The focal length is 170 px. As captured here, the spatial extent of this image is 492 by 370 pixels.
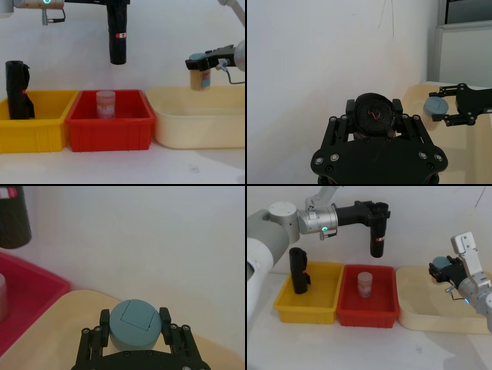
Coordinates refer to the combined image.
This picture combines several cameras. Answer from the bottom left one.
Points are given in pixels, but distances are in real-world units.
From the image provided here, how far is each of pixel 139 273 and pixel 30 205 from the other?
21.2cm

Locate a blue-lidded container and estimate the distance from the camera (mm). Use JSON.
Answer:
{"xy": [133, 322], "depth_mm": 154}

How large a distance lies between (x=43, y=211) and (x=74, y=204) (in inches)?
2.45

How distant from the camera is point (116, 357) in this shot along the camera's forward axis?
4.21 inches

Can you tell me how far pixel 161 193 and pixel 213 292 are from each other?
15.7 cm

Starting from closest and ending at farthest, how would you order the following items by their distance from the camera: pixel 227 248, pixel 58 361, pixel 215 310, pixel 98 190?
pixel 227 248 → pixel 98 190 → pixel 215 310 → pixel 58 361

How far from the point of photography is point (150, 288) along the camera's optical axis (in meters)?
0.28

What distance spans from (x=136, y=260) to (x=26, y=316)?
9.15 inches

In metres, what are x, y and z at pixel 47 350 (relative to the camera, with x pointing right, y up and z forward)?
(-0.125, -0.119, 0.285)

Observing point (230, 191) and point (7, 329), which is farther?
point (7, 329)

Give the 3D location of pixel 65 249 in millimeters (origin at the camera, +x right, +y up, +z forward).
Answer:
(-100, 51, 303)

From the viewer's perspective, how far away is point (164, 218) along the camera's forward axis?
0.725 feet

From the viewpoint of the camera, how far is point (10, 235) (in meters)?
0.21

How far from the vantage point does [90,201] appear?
245 mm

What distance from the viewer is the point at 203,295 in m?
0.25

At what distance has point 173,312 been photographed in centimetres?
28.5

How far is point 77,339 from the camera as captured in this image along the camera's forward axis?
321 millimetres

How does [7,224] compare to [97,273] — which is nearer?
[7,224]
